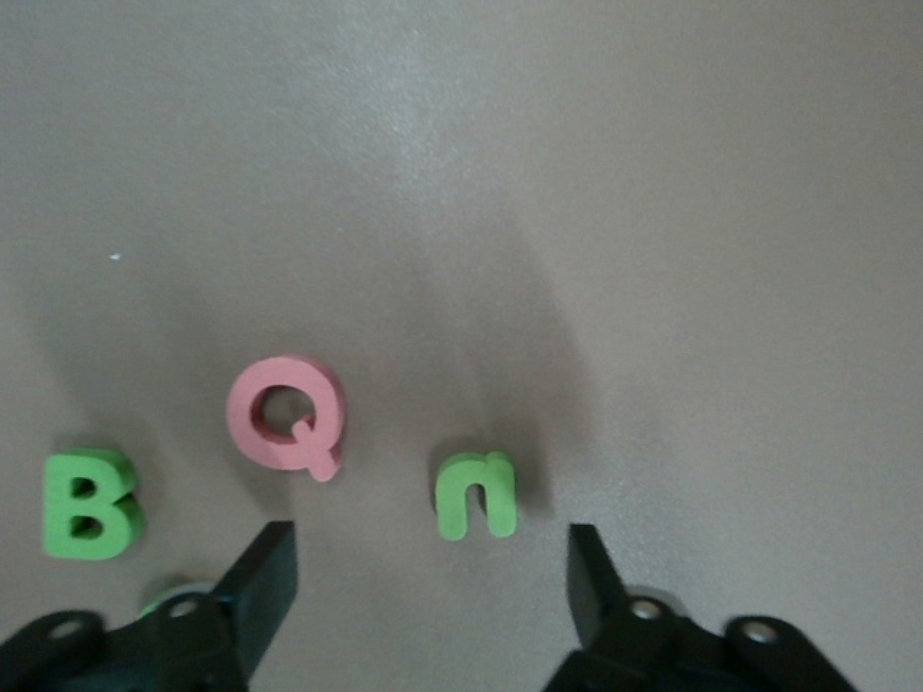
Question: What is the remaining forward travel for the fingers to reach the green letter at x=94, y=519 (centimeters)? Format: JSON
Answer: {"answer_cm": 0.6}

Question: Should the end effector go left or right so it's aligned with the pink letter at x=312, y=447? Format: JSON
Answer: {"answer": "left"}

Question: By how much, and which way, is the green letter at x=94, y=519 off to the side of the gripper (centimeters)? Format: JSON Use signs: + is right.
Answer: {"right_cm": -10.4}

